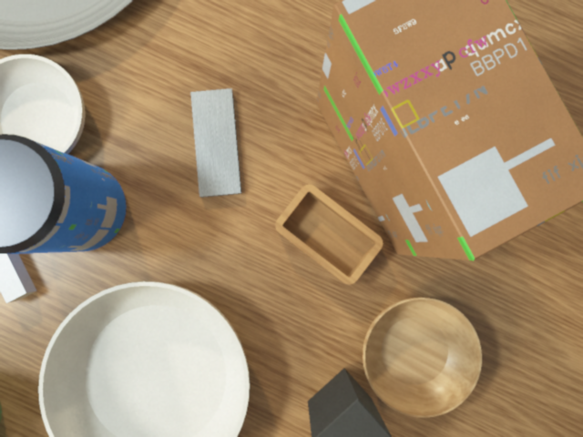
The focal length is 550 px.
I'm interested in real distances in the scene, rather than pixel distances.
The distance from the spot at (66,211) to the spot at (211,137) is 13.8 centimetres.
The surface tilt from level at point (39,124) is 0°.
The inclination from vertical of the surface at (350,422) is 90°.
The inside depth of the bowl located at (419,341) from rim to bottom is 2.4 centimetres.
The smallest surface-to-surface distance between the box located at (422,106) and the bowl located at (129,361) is 13.0 centimetres.
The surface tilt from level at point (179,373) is 0°.
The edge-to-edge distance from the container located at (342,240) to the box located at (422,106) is 0.8 centimetres.
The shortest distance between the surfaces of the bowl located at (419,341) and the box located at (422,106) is 3.1 centimetres.
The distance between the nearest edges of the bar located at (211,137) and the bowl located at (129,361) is 6.9 centimetres.
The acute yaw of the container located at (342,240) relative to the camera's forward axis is 55°.
